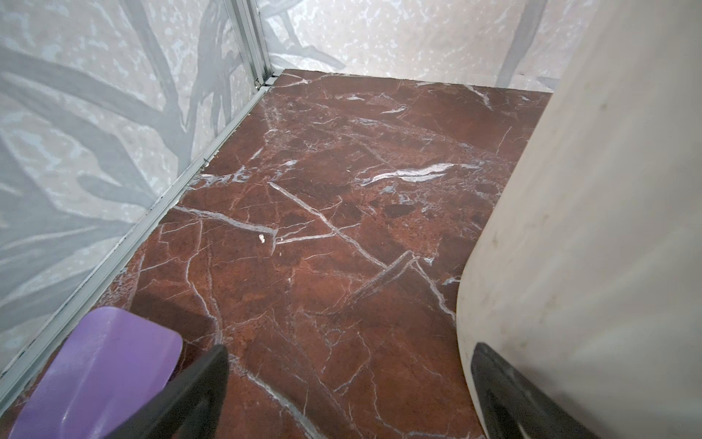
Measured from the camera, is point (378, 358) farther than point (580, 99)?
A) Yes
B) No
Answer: A
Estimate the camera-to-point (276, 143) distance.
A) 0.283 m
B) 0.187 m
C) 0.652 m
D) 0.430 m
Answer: A
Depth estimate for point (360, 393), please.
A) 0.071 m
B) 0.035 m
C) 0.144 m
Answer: C
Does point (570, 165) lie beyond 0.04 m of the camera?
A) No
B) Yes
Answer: B
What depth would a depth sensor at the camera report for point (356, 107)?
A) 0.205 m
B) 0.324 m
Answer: B
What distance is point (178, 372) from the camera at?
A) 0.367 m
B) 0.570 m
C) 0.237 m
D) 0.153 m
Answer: D
